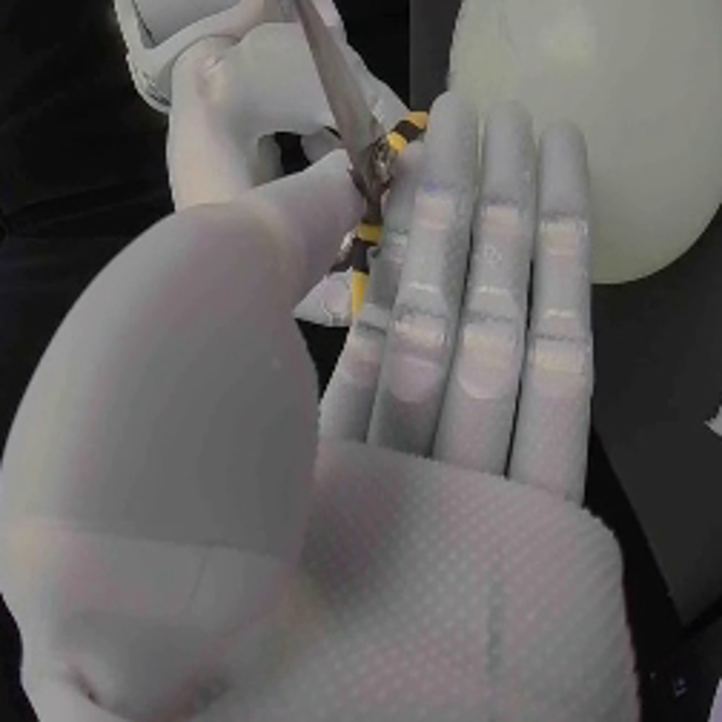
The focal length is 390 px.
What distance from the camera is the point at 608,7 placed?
0.114 m

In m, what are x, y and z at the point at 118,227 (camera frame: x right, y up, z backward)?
(-0.842, 0.349, -1.130)

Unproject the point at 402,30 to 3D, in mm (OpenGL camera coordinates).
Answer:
(158, 782, -985)

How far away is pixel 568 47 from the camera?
0.124m

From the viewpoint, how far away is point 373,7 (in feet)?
3.090

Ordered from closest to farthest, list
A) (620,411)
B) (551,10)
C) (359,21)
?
1. (551,10)
2. (620,411)
3. (359,21)

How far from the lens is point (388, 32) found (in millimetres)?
994

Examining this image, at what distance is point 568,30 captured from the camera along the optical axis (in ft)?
0.399

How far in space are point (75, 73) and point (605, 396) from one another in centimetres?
150.5

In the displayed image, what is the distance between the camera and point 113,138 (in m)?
1.048

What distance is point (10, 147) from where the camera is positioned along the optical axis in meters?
0.973

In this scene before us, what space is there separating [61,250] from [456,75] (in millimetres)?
1463

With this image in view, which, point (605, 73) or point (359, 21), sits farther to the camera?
point (359, 21)

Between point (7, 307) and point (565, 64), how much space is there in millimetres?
1444

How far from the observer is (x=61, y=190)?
1119 millimetres

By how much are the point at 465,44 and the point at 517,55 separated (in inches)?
1.21

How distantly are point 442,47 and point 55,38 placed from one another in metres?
1.253

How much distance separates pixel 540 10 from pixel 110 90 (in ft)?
4.450

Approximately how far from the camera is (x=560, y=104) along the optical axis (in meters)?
0.135

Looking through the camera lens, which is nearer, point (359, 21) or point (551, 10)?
point (551, 10)

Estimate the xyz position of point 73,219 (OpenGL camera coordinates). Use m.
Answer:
(-1.095, 0.395, -1.153)

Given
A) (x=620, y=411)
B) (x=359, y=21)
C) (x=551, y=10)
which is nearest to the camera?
(x=551, y=10)
